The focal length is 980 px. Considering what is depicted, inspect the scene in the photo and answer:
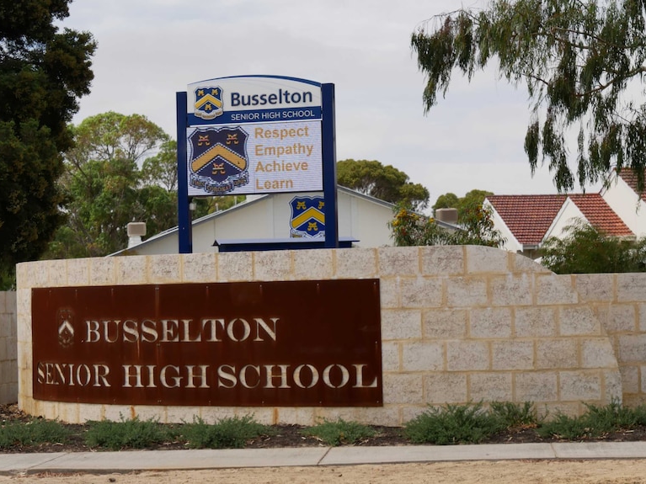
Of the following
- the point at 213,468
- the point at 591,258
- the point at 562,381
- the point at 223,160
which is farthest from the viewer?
the point at 591,258

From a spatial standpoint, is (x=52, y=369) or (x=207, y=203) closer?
(x=52, y=369)

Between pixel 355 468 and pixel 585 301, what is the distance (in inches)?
142

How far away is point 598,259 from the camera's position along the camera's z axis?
22.8m

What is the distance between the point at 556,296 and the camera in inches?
421

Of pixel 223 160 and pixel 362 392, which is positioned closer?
pixel 362 392

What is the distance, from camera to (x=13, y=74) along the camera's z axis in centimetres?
2495

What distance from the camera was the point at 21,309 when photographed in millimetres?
12992

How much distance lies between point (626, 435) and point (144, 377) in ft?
17.8

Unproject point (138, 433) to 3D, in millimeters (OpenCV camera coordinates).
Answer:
(-1927, 2007, 10192)

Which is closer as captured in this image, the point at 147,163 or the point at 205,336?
the point at 205,336

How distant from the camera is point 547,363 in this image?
1070 cm

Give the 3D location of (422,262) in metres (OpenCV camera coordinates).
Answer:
(1.10, 0.22, 10.86)

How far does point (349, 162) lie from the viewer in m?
72.3

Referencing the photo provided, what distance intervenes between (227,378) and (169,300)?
3.76 feet

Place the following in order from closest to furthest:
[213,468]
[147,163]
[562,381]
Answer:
[213,468] → [562,381] → [147,163]

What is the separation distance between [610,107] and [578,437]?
10.2 m

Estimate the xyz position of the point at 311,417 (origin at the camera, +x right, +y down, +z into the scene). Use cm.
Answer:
(-13, 198, 1098)

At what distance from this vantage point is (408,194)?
235 feet

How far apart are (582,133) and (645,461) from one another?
11.3 meters

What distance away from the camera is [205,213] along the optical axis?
5834 centimetres

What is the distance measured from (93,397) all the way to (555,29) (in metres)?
11.1

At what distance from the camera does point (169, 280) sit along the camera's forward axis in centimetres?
1142
